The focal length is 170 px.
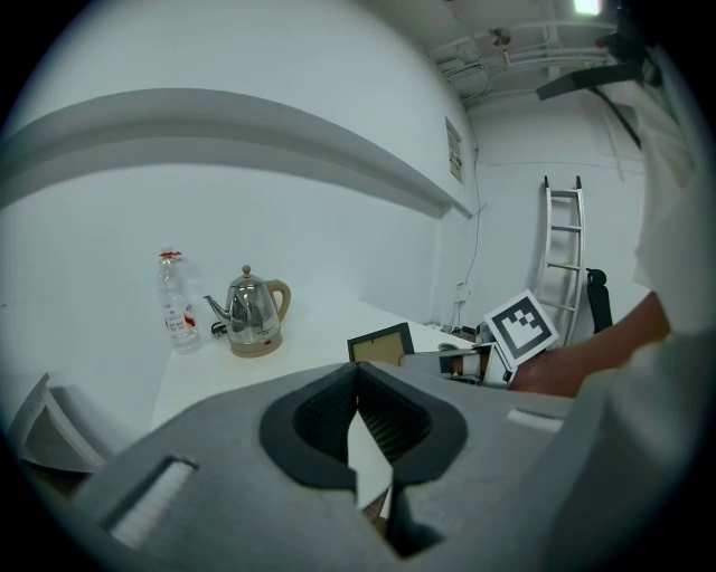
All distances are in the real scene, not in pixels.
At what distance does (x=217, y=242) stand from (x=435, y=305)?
4.713 feet

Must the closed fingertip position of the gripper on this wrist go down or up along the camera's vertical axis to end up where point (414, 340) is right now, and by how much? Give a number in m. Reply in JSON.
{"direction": "down", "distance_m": 0.128}

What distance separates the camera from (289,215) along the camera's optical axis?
54.4 cm

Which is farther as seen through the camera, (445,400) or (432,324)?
(432,324)

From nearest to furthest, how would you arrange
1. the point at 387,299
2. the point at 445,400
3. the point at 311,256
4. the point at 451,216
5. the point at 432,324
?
the point at 445,400
the point at 311,256
the point at 387,299
the point at 451,216
the point at 432,324

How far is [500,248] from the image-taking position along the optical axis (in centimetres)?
127.1

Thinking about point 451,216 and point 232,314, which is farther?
point 451,216

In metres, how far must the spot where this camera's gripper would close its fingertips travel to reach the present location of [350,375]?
0.021

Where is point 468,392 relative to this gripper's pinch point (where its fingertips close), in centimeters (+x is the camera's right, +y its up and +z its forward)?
(4.4, 0.1, -4.5)

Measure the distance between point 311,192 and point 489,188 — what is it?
5.438 ft

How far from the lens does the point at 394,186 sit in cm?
81.7

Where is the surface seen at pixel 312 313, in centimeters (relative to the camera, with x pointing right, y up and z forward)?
(-20.1, -12.1, 68.8)

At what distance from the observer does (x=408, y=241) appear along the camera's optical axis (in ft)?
3.229

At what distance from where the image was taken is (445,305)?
1342 mm

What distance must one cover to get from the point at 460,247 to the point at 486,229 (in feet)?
1.235

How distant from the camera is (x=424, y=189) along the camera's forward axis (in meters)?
0.915

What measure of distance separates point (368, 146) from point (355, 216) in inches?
11.39

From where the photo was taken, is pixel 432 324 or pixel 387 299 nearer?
pixel 387 299

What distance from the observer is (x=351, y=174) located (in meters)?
0.653

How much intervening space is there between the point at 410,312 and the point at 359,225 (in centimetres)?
72.1

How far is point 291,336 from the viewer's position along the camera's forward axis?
513 mm

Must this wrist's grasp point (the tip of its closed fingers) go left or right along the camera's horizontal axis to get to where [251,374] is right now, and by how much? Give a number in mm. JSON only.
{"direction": "left", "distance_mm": 267}

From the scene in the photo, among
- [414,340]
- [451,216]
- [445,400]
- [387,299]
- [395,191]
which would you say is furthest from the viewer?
[451,216]

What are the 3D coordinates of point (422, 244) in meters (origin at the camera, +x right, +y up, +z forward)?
(0.416, 0.275, 1.086)

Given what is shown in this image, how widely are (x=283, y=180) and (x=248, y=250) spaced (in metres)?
0.269

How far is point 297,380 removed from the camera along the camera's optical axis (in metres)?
0.080

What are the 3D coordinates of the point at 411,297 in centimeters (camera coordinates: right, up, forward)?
(34.7, -9.0, 113.1)
